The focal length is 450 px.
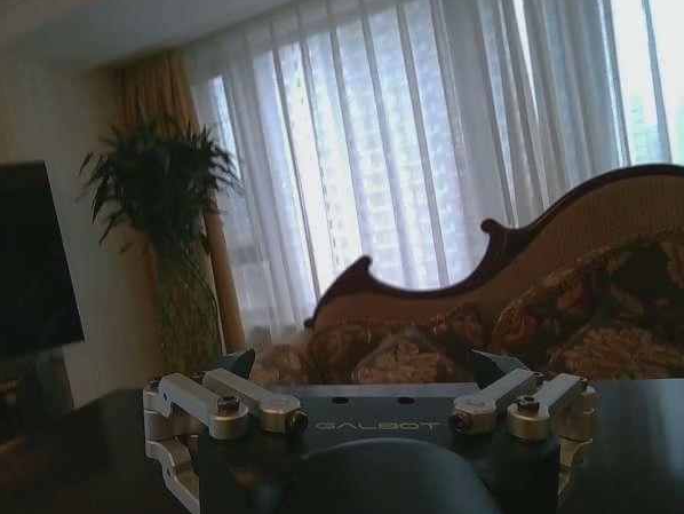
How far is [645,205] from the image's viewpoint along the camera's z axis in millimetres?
1529

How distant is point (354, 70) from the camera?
2488mm

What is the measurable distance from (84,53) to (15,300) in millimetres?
1402

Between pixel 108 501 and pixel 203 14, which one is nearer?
pixel 108 501

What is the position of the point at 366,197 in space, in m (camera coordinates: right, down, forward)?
(0.140, -0.340, 2.553)

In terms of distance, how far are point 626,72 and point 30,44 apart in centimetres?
292.0

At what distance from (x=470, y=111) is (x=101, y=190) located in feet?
6.157

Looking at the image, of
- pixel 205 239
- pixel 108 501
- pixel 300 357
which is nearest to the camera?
pixel 108 501

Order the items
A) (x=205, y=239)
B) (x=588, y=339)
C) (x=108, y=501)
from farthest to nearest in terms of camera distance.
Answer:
(x=205, y=239), (x=588, y=339), (x=108, y=501)

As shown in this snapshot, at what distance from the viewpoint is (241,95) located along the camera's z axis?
2767 mm

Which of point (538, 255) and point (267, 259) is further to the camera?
point (267, 259)

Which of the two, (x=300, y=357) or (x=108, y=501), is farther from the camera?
(x=300, y=357)

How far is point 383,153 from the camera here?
2.488m

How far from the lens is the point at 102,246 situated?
272.3 cm

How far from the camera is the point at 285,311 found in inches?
112.30

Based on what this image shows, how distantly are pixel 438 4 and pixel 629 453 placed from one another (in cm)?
240.2

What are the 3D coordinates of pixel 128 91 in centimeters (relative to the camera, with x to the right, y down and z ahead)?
(-138.6, -107.9, 287.6)

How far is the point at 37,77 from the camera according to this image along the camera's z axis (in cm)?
246.5

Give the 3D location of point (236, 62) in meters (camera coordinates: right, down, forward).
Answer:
(-0.655, -1.206, 2.751)

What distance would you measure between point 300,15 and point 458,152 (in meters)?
1.219

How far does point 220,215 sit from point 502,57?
1.880 meters

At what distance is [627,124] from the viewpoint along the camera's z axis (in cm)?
208.1

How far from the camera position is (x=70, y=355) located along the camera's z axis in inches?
96.85
